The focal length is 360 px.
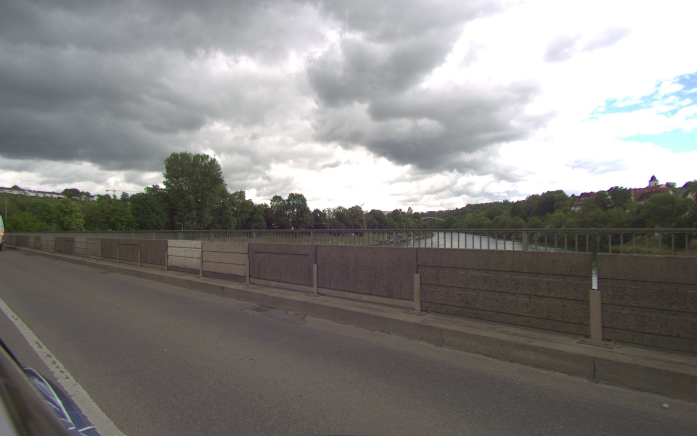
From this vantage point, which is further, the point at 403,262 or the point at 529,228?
the point at 529,228

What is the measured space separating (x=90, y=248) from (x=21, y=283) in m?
6.17

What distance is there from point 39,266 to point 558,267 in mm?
19321

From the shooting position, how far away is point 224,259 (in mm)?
8554

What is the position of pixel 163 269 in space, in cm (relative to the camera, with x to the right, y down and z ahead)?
(-542, 153, 1094)

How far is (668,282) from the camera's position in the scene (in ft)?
11.2

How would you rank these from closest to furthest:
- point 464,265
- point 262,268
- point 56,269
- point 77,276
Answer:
point 464,265, point 262,268, point 77,276, point 56,269

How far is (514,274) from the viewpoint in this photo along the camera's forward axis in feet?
14.2

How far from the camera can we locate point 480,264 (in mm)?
4568

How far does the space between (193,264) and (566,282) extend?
862cm

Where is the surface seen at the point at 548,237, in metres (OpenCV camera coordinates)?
(3.09, 0.30, 5.43)

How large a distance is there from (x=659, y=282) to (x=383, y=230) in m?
4.56

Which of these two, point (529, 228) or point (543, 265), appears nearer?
point (543, 265)

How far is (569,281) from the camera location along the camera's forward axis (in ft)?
13.0

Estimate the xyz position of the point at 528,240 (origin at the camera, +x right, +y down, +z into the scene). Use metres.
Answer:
(2.87, 0.36, 5.62)

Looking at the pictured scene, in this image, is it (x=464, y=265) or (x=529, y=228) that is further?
(x=529, y=228)

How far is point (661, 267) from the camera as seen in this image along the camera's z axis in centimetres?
341

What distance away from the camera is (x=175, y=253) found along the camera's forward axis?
10328 mm

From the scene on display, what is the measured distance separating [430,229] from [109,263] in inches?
505

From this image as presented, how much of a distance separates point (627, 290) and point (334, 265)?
3994 mm

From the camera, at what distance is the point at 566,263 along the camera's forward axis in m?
3.99

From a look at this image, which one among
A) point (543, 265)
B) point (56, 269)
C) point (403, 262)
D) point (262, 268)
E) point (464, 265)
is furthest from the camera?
point (56, 269)

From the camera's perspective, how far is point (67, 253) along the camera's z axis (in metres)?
18.5
